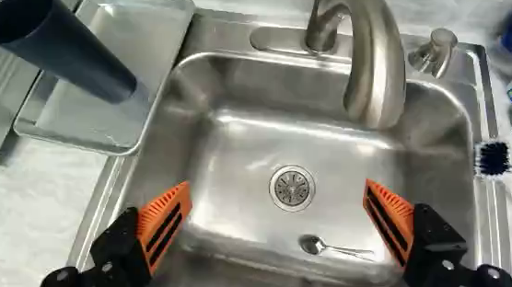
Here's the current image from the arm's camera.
Width-wise, the drain comes in at 112 millimeters.
From the viewpoint of this photo, the spoon is 502 millimeters away.
The drain sits 547 millimeters from the camera.
The segment joining the spoon and the drain has a length of 131 millimeters.
